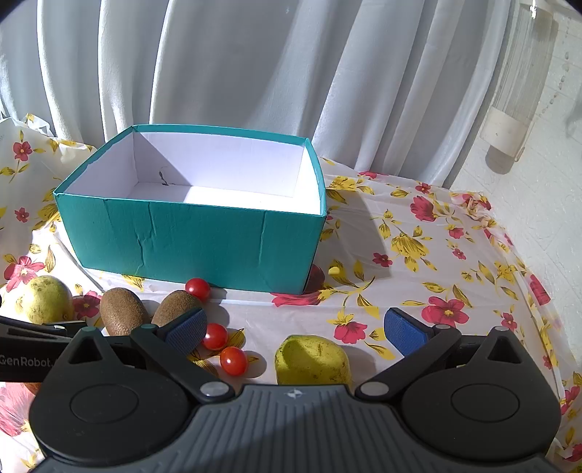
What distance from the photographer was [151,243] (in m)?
0.243

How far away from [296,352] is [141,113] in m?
0.510

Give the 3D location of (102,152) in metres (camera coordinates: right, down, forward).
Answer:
(-0.259, -0.125, 0.283)

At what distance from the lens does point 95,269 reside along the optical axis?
0.881 feet

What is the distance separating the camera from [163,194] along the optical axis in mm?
402

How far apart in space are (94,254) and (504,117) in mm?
712

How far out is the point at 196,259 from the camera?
0.261 meters

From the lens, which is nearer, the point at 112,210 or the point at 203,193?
the point at 112,210

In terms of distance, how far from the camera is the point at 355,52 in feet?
1.367

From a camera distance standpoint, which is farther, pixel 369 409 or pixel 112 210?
pixel 112 210

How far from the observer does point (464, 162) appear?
0.593m

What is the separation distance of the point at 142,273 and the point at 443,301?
392 mm

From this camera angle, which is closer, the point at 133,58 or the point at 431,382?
the point at 431,382

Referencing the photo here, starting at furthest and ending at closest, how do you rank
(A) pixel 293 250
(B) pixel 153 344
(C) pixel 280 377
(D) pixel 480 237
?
(D) pixel 480 237 > (A) pixel 293 250 > (C) pixel 280 377 > (B) pixel 153 344

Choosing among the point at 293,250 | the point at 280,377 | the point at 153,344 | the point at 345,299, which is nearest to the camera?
the point at 153,344

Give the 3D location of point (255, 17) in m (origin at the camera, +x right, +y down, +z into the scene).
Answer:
(-0.069, -0.404, 0.353)

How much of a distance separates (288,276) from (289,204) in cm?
18.5

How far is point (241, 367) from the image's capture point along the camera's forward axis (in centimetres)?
21.4

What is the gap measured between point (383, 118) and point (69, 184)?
570 mm

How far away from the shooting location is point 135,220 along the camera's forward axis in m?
0.223

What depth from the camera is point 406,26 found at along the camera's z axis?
1.197 ft

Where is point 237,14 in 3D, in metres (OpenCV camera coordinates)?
(-0.099, -0.404, 0.340)

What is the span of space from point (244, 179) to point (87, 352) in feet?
1.281
